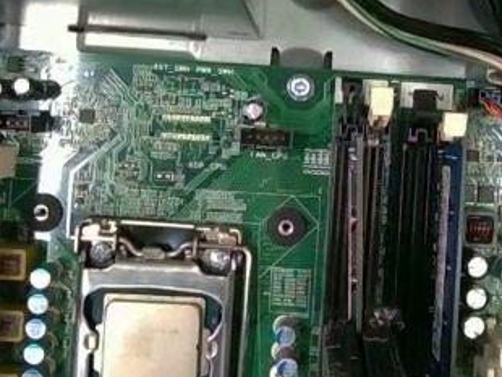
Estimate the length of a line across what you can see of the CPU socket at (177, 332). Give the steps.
True size ≈ 4.9 cm
Edges: (77, 328), (241, 335)
Size in the image = √((241 - 77)² + (335 - 328)²) = 164 px
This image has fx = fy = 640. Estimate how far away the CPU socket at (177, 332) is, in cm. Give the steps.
Depth = focal length × true size / size in the image = 640 × 4.9 / 164 = 19.1 cm
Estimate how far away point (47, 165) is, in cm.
19.6
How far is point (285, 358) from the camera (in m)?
0.194
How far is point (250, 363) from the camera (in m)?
0.196
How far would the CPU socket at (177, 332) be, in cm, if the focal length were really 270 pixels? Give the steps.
Depth = focal length × true size / size in the image = 270 × 4.9 / 164 = 8.1 cm
